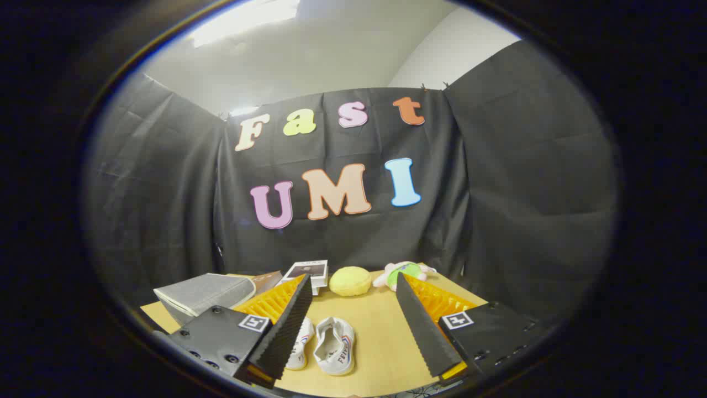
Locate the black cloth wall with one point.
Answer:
(525, 193)

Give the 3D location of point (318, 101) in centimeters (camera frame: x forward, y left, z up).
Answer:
(108.5, 28.4, 86.4)

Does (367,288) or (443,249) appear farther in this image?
(443,249)

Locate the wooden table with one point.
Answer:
[381, 354]

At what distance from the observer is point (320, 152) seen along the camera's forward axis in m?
1.051

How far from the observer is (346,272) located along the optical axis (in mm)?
633

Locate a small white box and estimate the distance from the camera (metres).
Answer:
[312, 270], 0.666 metres

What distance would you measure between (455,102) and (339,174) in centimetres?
103.0

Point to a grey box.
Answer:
[204, 296]

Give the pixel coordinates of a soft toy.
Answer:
[394,276]

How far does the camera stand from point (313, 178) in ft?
3.416

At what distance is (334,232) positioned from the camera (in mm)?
1026

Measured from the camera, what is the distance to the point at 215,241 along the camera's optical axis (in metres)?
0.939

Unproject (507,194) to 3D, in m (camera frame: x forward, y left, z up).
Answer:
(0.694, -0.764, 0.067)

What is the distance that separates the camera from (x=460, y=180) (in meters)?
0.950

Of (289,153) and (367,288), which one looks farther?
(289,153)

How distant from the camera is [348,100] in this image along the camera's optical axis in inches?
42.59

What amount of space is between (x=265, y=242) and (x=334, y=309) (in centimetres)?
72.5

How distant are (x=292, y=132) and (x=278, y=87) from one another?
64.0 centimetres

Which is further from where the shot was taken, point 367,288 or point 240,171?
point 240,171

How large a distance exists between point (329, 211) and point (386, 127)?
70.7 centimetres

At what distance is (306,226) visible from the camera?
40.39 inches
